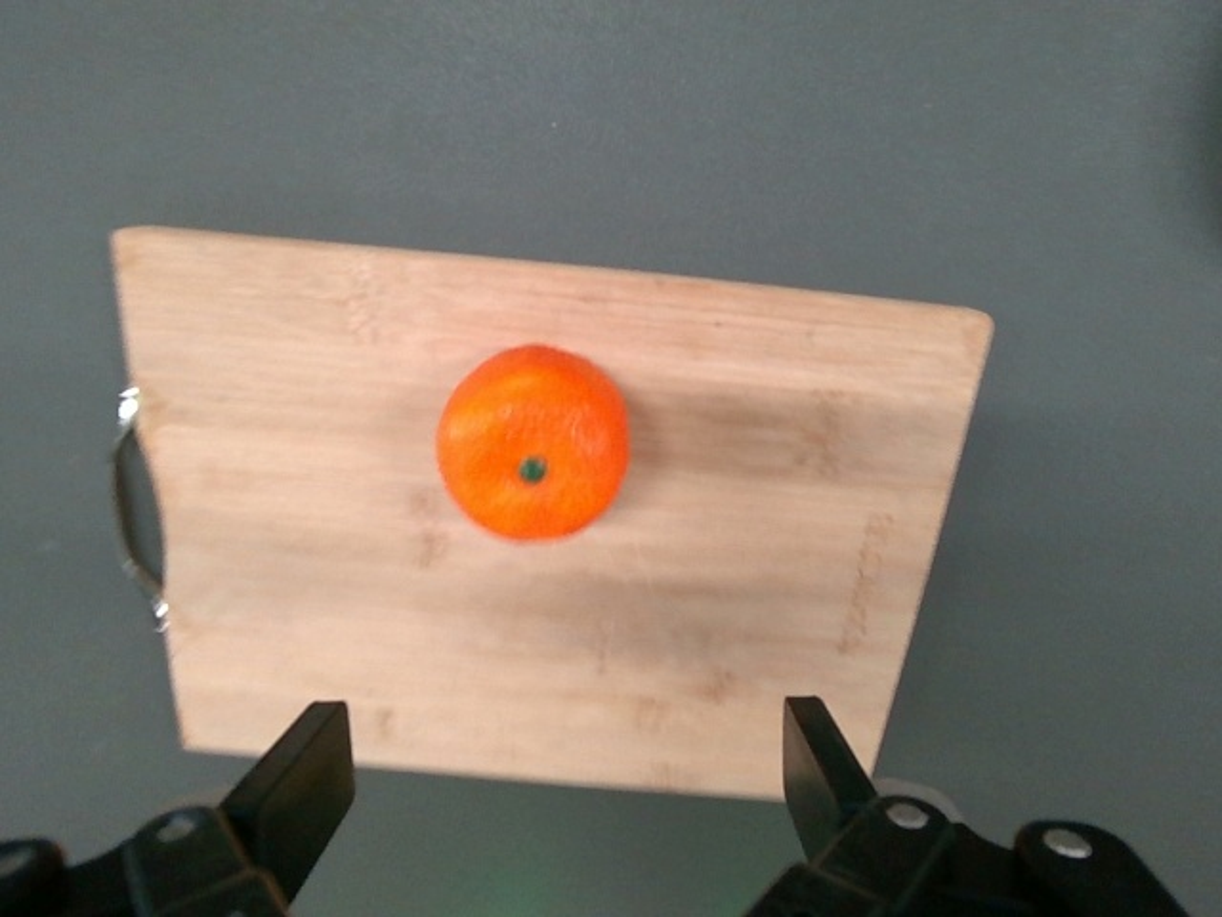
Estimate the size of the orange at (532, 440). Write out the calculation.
Real size ≈ 6.8 cm
Edges: (532, 344), (532, 537)
Size in pixels = 537 − 344 = 193 px
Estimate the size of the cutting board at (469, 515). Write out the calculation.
Real size ≈ 32.6 cm
Edges: (154, 485), (928, 560)
Size in pixels = √((928 − 154)² + (560 − 485)²) = 778 px
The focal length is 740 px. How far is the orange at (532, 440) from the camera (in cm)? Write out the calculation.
Distance = focal length × real size / size in pixels = 740 × 6.8 / 193 = 26.1 cm
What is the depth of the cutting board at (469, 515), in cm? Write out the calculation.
Distance = focal length × real size / size in pixels = 740 × 32.6 / 778 = 31.0 cm
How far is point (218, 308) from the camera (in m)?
0.279
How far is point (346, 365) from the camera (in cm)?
28.6
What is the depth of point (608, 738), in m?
0.347
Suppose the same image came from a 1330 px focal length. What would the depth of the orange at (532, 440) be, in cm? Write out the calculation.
Distance = focal length × real size / size in pixels = 1330 × 6.8 / 193 = 46.9 cm
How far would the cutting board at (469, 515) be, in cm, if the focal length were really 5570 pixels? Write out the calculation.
Distance = focal length × real size / size in pixels = 5570 × 32.6 / 778 = 233.4 cm
